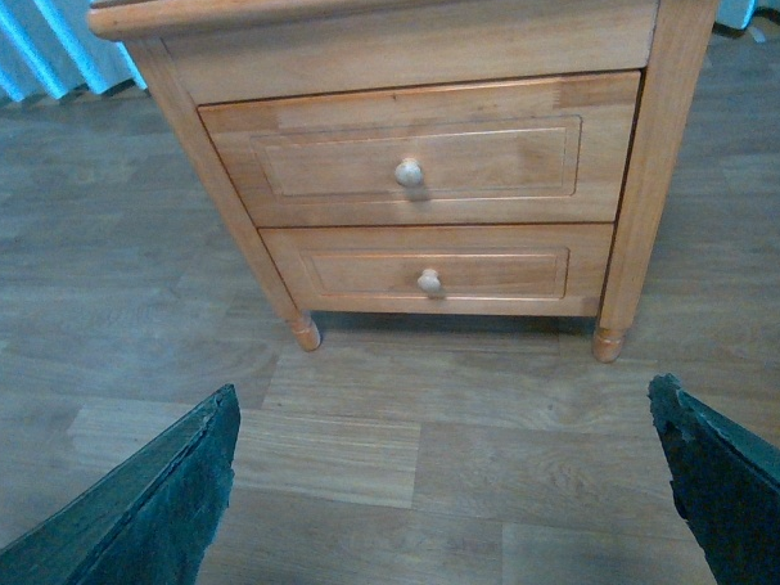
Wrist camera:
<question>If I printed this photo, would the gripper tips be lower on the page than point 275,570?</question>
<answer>No.</answer>
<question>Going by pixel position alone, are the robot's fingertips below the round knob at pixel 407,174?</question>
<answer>Yes.</answer>
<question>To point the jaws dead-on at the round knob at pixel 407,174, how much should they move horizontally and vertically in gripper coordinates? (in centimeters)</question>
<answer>0.2 centimeters right, 7.3 centimeters down.</answer>
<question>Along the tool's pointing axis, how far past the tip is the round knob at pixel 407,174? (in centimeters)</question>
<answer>Around 36.2 centimeters.</answer>
